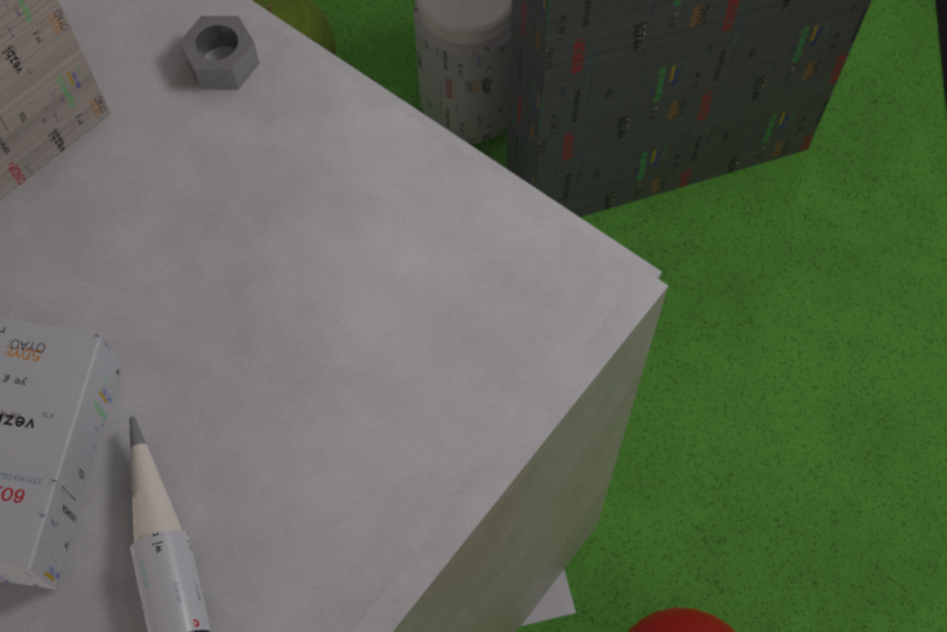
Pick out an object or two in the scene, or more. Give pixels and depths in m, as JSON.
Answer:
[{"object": "nut", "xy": [214, 38], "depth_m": 0.512}]

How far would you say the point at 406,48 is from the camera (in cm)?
90.8

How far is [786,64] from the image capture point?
0.76 meters

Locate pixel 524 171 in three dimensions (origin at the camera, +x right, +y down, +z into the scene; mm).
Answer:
(32, -91, 814)

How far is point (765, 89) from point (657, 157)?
0.257 feet

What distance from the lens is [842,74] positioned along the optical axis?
0.90 m

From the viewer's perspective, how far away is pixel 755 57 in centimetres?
74.1

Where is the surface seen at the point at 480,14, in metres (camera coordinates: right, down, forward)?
(0.004, -0.179, 0.765)

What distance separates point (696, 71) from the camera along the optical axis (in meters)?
0.73

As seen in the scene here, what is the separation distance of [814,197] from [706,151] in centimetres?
8.7

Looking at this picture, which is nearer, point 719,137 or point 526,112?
point 526,112

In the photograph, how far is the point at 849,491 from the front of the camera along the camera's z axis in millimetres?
770

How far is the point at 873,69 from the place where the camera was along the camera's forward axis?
2.946 ft

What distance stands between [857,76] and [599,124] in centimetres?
24.8

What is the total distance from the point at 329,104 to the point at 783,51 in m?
0.34

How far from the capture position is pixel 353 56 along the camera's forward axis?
90.5 centimetres

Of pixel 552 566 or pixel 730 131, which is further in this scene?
pixel 730 131

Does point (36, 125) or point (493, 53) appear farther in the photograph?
point (493, 53)
